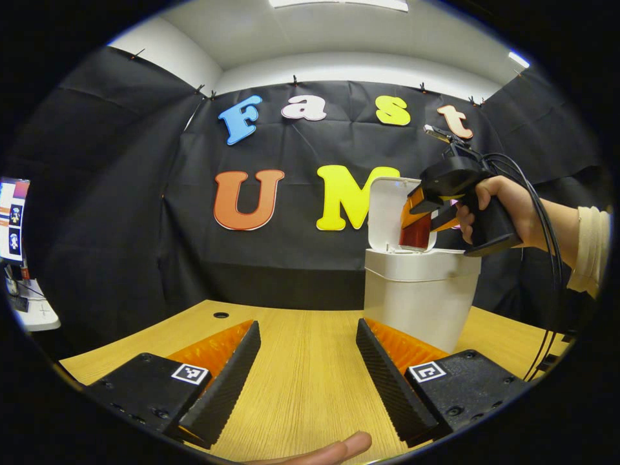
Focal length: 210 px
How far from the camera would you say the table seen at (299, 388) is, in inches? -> Maybe 9.6 in.
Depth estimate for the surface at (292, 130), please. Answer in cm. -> I'd say 81.7 cm.
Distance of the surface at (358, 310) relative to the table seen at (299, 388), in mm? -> 492 mm
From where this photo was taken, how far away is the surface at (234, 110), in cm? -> The camera is 82.9 cm from the surface at (234, 110).
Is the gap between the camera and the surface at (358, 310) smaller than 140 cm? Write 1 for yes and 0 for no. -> 1
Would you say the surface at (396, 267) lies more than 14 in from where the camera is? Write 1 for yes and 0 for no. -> 0
